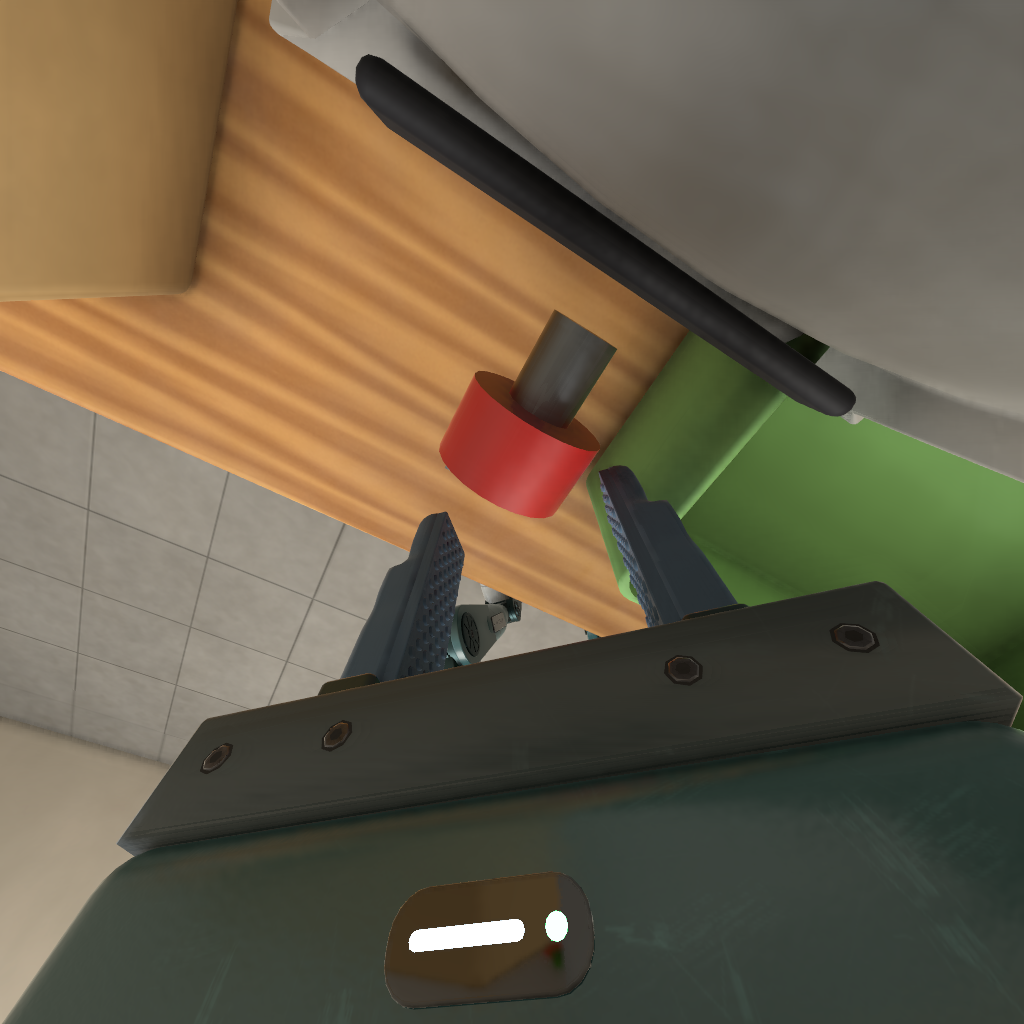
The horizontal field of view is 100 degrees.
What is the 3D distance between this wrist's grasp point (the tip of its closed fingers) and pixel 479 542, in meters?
0.13

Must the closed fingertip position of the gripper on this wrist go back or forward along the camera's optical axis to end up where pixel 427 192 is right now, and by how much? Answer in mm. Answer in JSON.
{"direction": "forward", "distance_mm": 35}

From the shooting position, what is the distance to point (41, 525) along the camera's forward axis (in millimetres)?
1131

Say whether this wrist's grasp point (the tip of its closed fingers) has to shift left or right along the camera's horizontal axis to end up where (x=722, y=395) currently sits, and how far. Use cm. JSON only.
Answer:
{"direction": "right", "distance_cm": 7.1}

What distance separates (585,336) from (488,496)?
0.170ft

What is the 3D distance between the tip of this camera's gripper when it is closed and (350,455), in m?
0.14

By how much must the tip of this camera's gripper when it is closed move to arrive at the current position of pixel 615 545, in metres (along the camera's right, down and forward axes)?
(0.038, 0.013, 0.026)

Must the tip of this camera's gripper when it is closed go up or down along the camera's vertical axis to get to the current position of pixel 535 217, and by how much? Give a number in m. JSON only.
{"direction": "up", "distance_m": 0.067}

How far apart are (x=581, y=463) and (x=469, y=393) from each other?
0.129 ft

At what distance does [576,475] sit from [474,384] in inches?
1.62

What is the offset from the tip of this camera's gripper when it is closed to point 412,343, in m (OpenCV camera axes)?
(-0.057, -0.087, 0.065)

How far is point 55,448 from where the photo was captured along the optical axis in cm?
102.4

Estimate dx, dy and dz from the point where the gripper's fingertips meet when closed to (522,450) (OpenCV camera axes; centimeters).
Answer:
(-0.3, -1.8, -3.4)

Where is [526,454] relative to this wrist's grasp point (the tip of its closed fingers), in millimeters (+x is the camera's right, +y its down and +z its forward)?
(-2, -17, -34)

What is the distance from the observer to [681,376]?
0.19 m

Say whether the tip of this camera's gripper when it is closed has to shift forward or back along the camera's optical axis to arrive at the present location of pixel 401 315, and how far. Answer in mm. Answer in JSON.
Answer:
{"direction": "forward", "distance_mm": 59}

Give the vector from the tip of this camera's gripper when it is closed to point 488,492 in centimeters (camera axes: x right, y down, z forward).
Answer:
(-1.3, -0.7, -2.8)

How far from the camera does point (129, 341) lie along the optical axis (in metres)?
0.22

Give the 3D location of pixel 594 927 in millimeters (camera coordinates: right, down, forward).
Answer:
(7, 35, 36)

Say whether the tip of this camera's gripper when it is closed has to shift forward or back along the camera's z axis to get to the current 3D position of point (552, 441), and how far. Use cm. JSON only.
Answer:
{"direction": "back", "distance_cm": 3.6}
